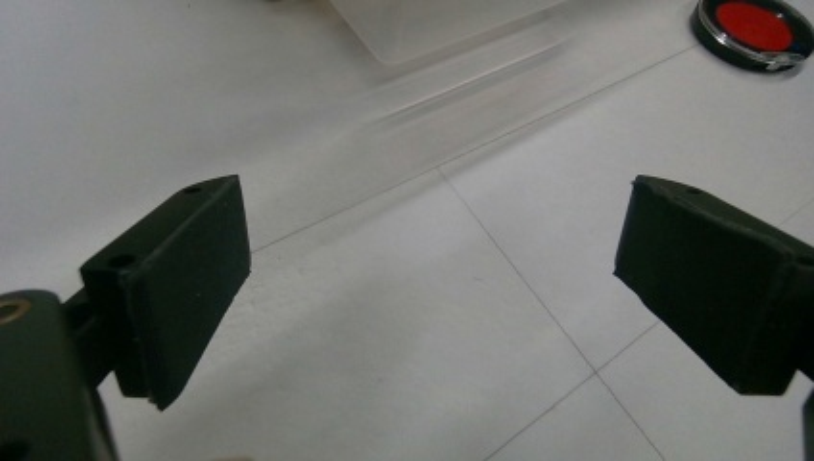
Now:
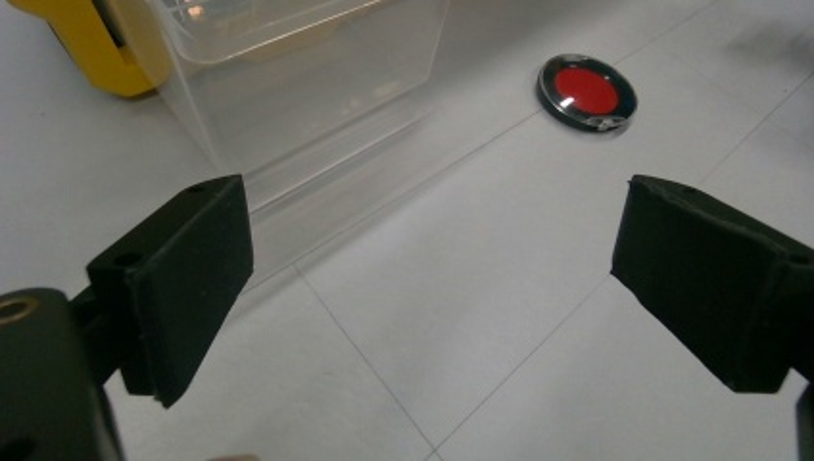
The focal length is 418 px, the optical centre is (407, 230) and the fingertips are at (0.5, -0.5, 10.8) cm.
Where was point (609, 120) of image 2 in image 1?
[785, 56]
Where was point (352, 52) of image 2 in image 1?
out of view
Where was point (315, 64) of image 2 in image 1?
out of view
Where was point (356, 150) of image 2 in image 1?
[497, 66]
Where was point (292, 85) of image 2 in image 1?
out of view
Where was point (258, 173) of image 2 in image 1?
[398, 77]
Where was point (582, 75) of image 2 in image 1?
[749, 11]
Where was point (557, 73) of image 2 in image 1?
[719, 7]
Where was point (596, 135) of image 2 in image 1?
[762, 75]
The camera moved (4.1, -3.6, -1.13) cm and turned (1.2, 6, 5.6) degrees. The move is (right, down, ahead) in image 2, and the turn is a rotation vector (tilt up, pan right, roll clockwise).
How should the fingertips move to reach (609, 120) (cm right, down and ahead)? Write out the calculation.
Same point in image 1: (785, 56)
Lens distortion: small
Corrected for the turn = (785, 56) rotated by (-1.2, -6, -5.6) degrees = (693, 49)
Disparity in x = 693 - 609 = 84 px
Pixels from centre = 693 - 407 = 286 px
Depth = (focal length · move right - pixels from centre · move ahead) / disparity = (418 · 4.1 - 286 · (-1.13)) / 84 = (1713.8 - (-323.18)) / 84 = 2036.98 / 84 = 24.2 cm
Right of the camera ≈ 11.8 cm
Down from the camera ≈ -6.5 cm
Offset = (right, down, depth) - fingertips = (11.8, -6.5, 24.2) - (0.5, -0.5, 10.8) = (11.3, -6.0, 13.4) cm
If I closed now, would that point be between the fingertips? no
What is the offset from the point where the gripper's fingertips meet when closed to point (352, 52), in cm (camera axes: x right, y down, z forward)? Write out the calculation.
Same point in image 1: out of view, so can't triangulate
Depth ≈ 19.5 cm
Right of the camera = (x - centre x) · depth / focal length = (352 - 407) · 19.5 / 418 = -2.6 cm
Down from the camera = (y - centre y) · depth / focal length = (52 - 230) · 19.5 / 418 = -8.3 cm
Offset = (right, down, depth) - fingertips = (-2.6, -8.3, 19.5) - (0.5, -0.5, 10.8) = (-3.1, -7.8, 8.7) cm
If I closed now, would that point be between the fingertips? no
